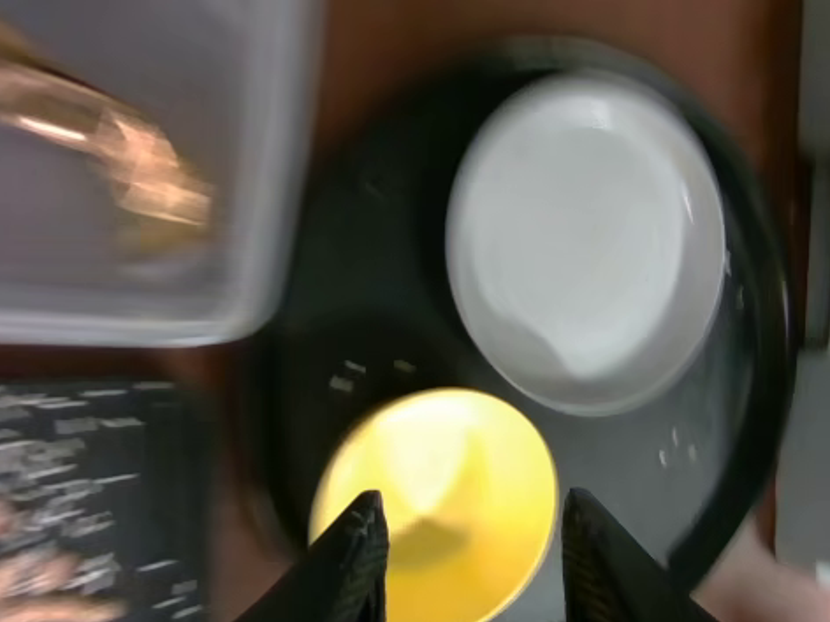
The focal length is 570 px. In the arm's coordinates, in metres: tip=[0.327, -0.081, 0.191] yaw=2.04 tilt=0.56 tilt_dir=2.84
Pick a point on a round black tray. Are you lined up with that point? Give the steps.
Round black tray: at (363, 341)
Spot straight below the gripper: (310, 359)
Error right in the image ~ 0.026 m
Error up in the image ~ 0.008 m
Image right, in the arm's axes = (cos(yaw), sin(yaw)) = (cos(2.04), sin(2.04)) = (-0.452, 0.892)
Image up, in the arm's axes = (-sin(yaw), cos(yaw)) = (-0.892, -0.452)
Move = error right * image right + error up * image up = 0.026 * (-0.452, 0.892) + 0.008 * (-0.892, -0.452) = (-0.019, 0.020) m
Target = tip + move = (0.327, -0.081) + (-0.019, 0.020) = (0.308, -0.061) m
Distance to move = sqrt((-0.019)**2 + 0.020**2) = 0.028 m
Lined up (within 0.02 m)? 0.028 >= 0.02, so no
